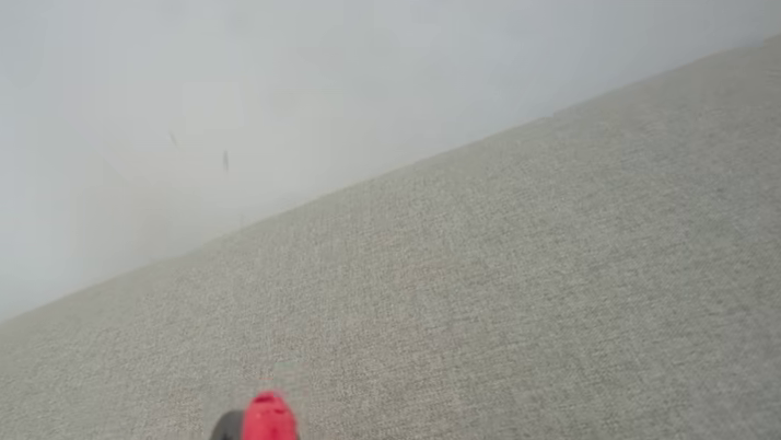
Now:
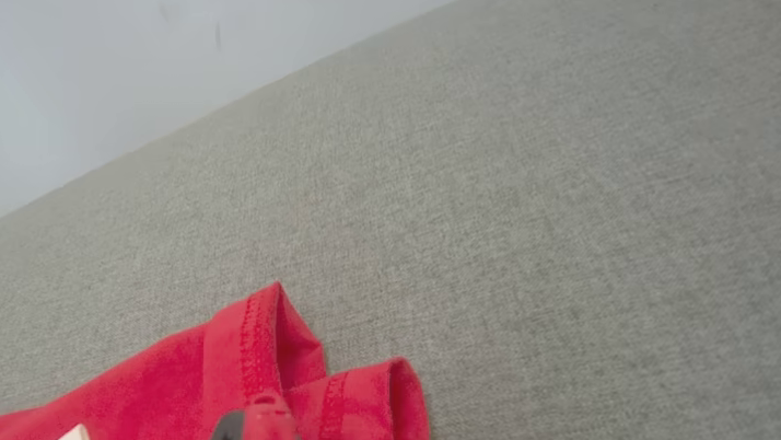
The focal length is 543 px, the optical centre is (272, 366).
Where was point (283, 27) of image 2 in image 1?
[292, 148]
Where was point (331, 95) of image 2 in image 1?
[353, 249]
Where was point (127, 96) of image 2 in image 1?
[127, 202]
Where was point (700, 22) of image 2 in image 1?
[777, 225]
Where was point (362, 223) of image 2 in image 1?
[403, 436]
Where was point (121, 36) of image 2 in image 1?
[125, 145]
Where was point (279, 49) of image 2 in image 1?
[286, 168]
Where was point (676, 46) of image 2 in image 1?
[756, 253]
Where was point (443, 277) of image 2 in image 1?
out of view
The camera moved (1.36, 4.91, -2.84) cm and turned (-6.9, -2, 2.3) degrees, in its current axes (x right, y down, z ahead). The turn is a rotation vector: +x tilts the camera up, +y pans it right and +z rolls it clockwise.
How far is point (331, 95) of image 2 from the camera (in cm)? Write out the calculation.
Match in image 1: (353, 249)
Lens distortion: small
Corrected for the turn = (353, 249) rotated by (6.9, 2, -2.3) degrees = (369, 174)
Parallax in y = 174 - 95 = 79 px
Pixels from centre = 174 - 366 = -192 px
Depth = (focal length · move down - pixels from centre · move ahead) / parallax = (543 · 4.91 - (-192) · (-2.84)) / 79 = (2666.13 - 545.28) / 79 = 2120.85 / 79 = 26.8 cm
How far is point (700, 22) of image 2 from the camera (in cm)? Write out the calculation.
Match in image 1: (777, 225)
Lens distortion: too large to triangulate
Depth ≈ 17.9 cm
